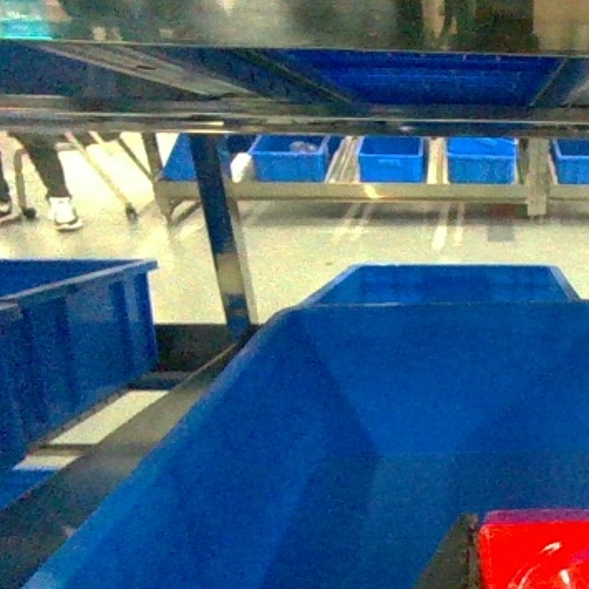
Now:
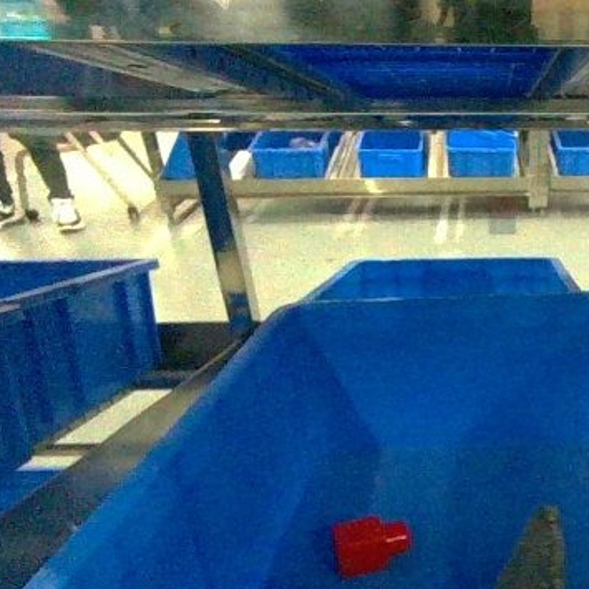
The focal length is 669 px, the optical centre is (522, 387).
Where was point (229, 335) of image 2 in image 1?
[228, 337]
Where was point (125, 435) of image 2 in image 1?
[121, 436]
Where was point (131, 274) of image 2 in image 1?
[130, 274]
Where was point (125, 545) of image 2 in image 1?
[122, 547]
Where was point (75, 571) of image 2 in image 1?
[72, 573]
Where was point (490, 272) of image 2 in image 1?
[489, 279]
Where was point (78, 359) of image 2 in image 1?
[75, 359]
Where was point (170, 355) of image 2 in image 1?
[167, 356]
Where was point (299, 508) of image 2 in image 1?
[295, 512]
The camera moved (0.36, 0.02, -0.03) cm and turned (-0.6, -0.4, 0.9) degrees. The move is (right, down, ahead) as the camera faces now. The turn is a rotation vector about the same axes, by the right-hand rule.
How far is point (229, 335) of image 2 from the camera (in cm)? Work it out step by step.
Same point in image 1: (228, 337)
Lens distortion: small
Corrected for the turn = (228, 337) rotated by (0.6, 0.4, -0.9) degrees = (233, 335)
Shift in x = 233 - 229 = 4 px, too small to triangulate
Depth ≈ 109.3 cm
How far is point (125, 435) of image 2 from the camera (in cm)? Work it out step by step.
Same point in image 1: (121, 436)
Lens distortion: small
Corrected for the turn = (121, 436) rotated by (0.6, 0.4, -0.9) degrees = (128, 435)
Shift in x = 128 - 125 = 3 px, too small to triangulate
Depth ≈ 68.1 cm
